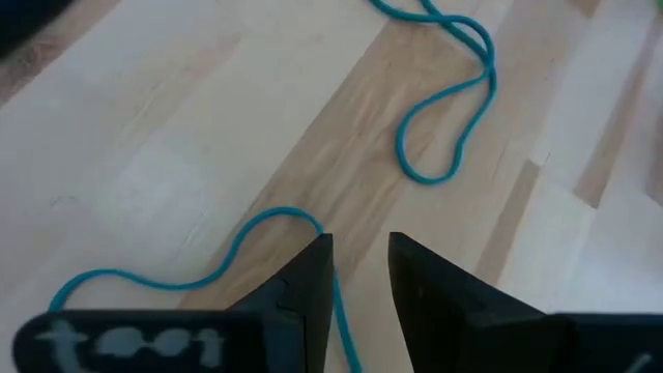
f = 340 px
which one is more distant the spot at 276,353 or the spot at 40,219
The spot at 40,219

